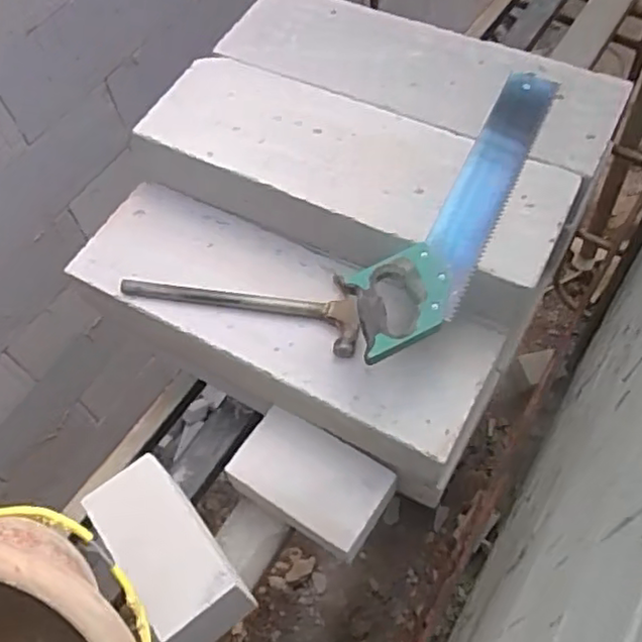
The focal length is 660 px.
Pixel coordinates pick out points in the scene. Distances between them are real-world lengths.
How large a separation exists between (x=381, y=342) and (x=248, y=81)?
51.7 centimetres

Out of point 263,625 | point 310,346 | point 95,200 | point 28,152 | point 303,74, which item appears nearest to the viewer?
point 310,346

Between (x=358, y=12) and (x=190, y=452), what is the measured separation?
0.781 metres

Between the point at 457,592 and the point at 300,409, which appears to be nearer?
the point at 300,409

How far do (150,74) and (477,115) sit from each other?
1.129 m

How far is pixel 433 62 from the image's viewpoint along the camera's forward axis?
3.385 ft

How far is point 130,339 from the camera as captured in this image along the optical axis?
7.397ft

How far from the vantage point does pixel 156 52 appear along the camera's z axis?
5.832ft

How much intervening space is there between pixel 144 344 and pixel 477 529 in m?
1.561

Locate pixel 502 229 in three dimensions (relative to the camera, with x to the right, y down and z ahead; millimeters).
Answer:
(234, -118, 855)

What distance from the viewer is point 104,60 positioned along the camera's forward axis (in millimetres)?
1656

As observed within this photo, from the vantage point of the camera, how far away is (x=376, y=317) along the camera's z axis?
77.9 centimetres

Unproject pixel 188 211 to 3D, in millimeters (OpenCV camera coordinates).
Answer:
(-206, -170, 1026)

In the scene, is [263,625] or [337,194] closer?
[337,194]

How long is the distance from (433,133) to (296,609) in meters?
2.072

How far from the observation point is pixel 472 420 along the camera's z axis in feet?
2.856

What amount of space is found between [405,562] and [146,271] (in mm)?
2131

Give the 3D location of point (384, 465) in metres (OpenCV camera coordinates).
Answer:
(0.087, 0.199, 0.911)

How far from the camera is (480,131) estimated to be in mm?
953

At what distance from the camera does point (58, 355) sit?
2.024m

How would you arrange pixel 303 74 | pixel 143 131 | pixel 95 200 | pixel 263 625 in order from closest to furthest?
1. pixel 143 131
2. pixel 303 74
3. pixel 95 200
4. pixel 263 625

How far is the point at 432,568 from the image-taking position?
8.810ft

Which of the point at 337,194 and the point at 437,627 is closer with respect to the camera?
the point at 337,194
